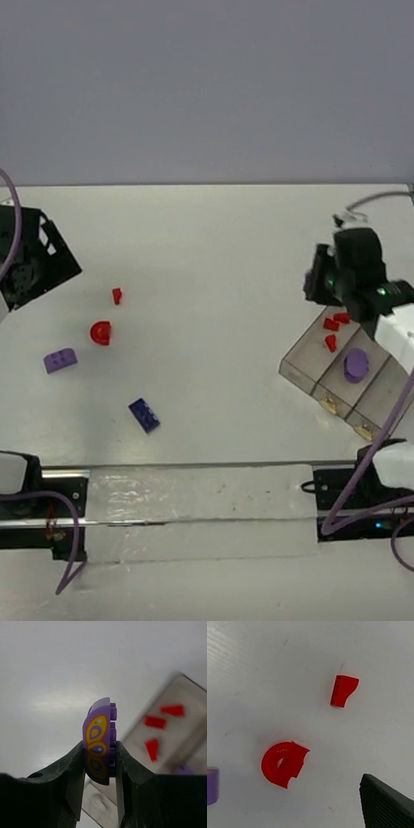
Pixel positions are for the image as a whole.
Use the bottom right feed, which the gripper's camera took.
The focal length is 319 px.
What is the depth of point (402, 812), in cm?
9.6
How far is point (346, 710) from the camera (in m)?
0.336
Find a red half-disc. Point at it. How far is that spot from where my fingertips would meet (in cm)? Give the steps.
Where the fingertips would meet: pixel (273, 777), depth ≈ 14.9 cm
Red half-disc: pixel (285, 764), depth ≈ 32.0 cm
Forward = object depth − fingertip depth = 32.0 − 14.9 = 17.1 cm
Right of the fingertips ≈ 0.5 cm
Down from the fingertips ≈ 0.7 cm
Total distance = √(forward² + right² + down²) = √(17.1² + 0.5² + 0.7²) = 17.1 cm
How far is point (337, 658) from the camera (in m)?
0.323
